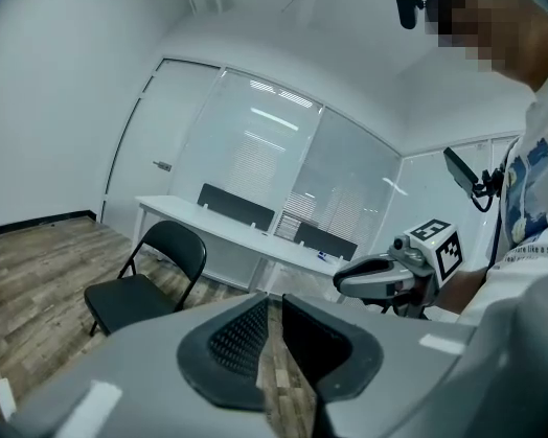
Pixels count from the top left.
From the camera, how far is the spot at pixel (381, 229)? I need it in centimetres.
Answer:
I'd estimate 177.7 centimetres.
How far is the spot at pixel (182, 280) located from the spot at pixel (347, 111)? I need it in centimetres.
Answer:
That's roughly 269.6 centimetres.
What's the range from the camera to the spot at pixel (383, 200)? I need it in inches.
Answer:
Around 70.5 inches.
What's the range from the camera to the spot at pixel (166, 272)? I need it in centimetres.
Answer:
Approximately 143.8 centimetres.
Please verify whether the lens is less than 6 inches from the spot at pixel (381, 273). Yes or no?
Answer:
No
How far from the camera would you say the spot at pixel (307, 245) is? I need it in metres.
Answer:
It's roughly 1.738 metres from the lens.
